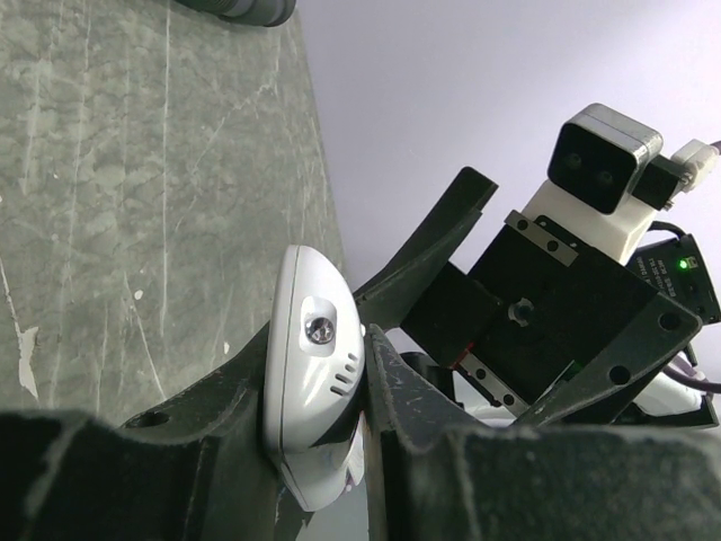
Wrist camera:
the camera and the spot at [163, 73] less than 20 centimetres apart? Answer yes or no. no
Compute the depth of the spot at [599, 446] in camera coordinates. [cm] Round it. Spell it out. three centimetres
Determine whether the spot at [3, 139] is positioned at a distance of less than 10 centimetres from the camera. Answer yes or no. no
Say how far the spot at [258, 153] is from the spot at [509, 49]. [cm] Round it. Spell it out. forty-four centimetres
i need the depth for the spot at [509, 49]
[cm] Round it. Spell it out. seventy-two centimetres
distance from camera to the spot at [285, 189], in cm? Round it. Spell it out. fifty-seven centimetres
